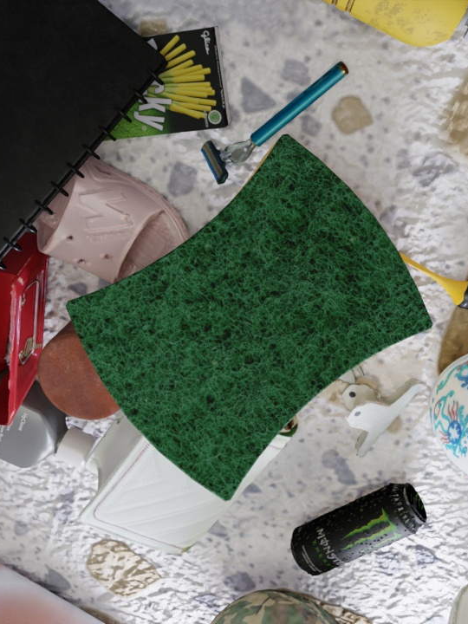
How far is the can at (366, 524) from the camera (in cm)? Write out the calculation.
Edge pixels: (294, 559), (421, 500)
Actual size across the line of sight ≈ 14.0 cm
Size in pixels = √((421 − 294)² + (559 − 500)²) = 140 px
Focal length ≈ 800 px
Distance from the camera = focal length × actual size / size in pixels = 800 × 14.0 / 140 = 80.0 cm
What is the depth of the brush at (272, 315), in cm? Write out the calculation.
Edge pixels: (124, 417), (376, 220)
Actual size across the line of sight ≈ 26.2 cm
Size in pixels = √((376 − 124)² + (417 − 220)²) = 320 px
Distance from the camera = focal length × actual size / size in pixels = 800 × 26.2 / 320 = 65.5 cm
